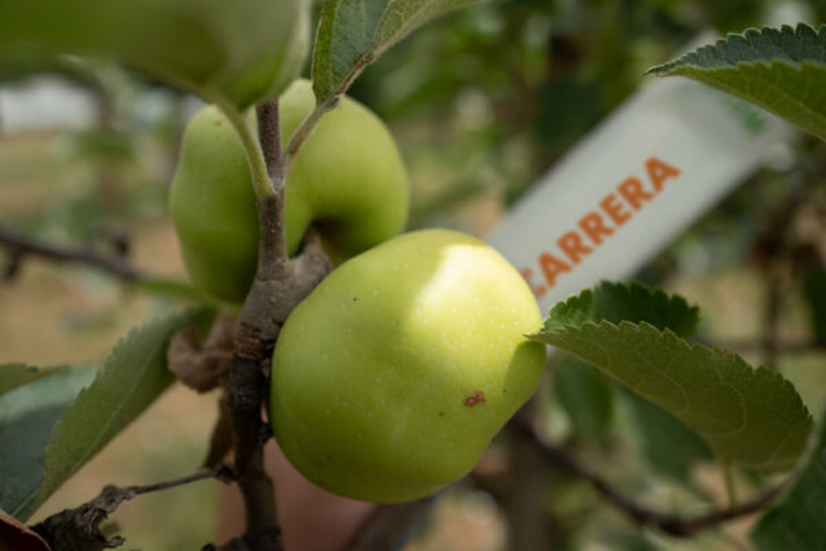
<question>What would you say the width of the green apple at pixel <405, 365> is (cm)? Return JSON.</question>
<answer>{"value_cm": 6.5}</answer>
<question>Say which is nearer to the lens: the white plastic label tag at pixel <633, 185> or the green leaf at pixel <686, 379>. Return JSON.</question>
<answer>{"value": "green leaf"}</answer>
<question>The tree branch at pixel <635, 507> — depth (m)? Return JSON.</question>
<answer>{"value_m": 0.357}</answer>
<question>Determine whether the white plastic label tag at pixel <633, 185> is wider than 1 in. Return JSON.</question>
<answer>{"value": true}</answer>
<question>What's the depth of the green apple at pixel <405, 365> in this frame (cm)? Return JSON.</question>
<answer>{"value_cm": 24.0}</answer>
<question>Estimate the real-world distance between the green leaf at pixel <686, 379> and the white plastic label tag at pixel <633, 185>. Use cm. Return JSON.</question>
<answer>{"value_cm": 7.4}</answer>
